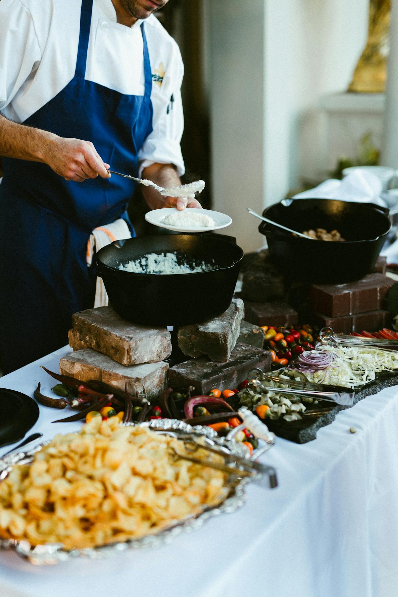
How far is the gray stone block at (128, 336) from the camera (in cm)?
144.7
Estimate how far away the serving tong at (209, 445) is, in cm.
90.5
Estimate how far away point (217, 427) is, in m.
1.15
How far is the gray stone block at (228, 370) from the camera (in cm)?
140.4
